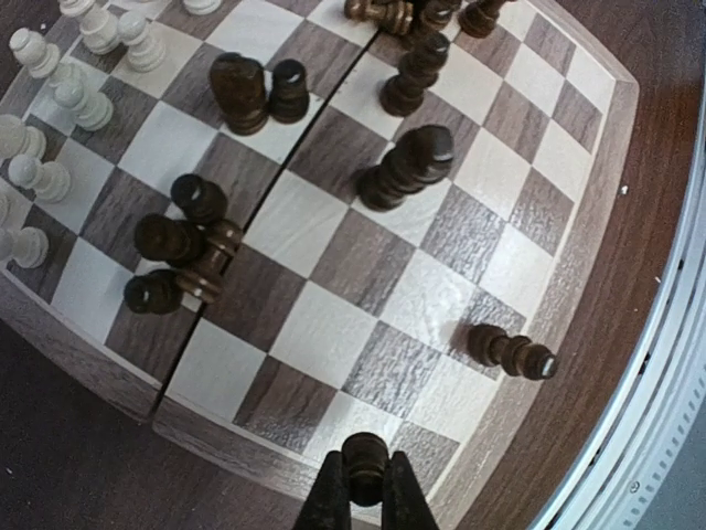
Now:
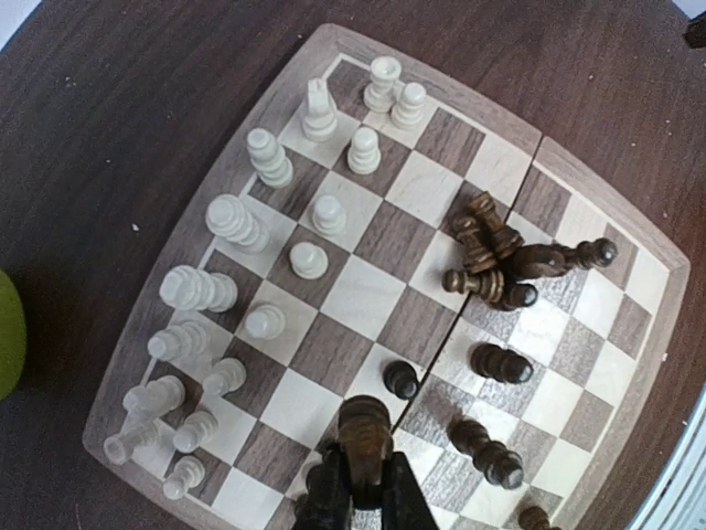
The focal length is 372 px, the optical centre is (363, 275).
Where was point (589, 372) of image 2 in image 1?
[536, 148]
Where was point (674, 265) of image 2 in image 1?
[620, 77]
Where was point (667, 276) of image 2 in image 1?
[614, 84]
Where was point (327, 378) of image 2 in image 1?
[201, 107]
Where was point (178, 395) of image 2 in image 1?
[35, 144]
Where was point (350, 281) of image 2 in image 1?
[241, 15]
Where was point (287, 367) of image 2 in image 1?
[158, 99]
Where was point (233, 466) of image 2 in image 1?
[79, 235]
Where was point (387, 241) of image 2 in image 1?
out of view
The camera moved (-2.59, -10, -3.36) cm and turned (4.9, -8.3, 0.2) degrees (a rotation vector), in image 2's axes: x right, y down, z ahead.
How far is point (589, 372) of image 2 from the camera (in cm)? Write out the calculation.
Same point in image 1: (536, 148)
Lens distortion: too large to triangulate
Depth ≈ 17.6 cm
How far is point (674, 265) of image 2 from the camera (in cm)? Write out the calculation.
Same point in image 1: (620, 77)
Lens distortion: too large to triangulate
Depth ≈ 18.5 cm
